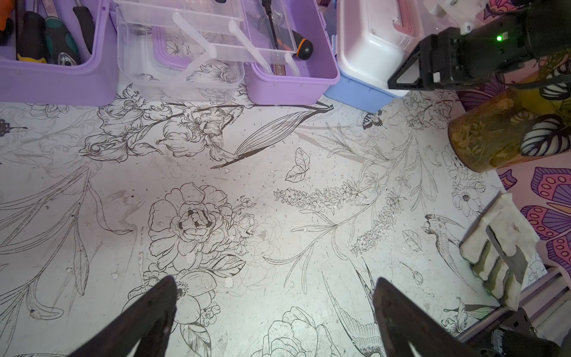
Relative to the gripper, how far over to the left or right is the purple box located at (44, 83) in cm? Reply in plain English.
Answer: Approximately 26.0 cm left.
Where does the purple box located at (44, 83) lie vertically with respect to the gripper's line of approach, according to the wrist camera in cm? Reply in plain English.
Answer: Offset is 7.3 cm up.
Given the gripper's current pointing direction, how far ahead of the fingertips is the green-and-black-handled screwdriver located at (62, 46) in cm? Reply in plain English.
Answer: Still 24.7 cm.
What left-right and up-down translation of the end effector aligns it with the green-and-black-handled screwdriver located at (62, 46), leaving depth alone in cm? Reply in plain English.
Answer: Correction is 28.4 cm left and 11.1 cm up.
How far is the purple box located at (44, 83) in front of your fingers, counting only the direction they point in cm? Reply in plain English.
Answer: About 18.1 cm, forward only.
